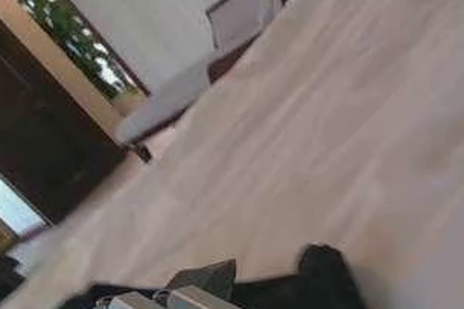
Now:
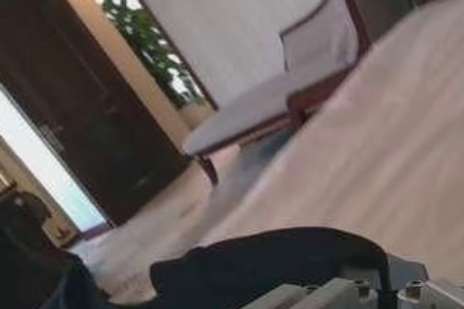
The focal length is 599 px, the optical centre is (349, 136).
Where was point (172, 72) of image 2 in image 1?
[100, 62]
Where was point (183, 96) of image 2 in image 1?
[114, 86]
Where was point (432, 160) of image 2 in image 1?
[325, 90]
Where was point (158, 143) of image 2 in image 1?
[92, 136]
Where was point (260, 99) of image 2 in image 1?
[191, 79]
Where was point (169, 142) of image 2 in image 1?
[103, 133]
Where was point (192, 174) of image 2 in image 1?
[130, 164]
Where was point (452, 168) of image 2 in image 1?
[342, 93]
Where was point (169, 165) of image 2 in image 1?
[105, 157]
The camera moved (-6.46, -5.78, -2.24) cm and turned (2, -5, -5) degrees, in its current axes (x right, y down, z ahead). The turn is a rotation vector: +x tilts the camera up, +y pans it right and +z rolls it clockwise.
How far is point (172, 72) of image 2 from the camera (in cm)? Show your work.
In image 1: (100, 62)
Lens distortion: small
Without the rotation = (100, 62) rotated by (-2, 5, 5) degrees = (166, 67)
Disparity in x = 166 - 172 = -6 px, too small to triangulate
Depth ≈ 585.6 cm
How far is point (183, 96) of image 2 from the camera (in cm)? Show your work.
In image 1: (114, 86)
Lens distortion: small
Without the rotation = (114, 86) rotated by (-2, 5, 5) degrees = (177, 91)
Disparity in x = 177 - 183 = -6 px, too small to triangulate
Depth ≈ 595.4 cm
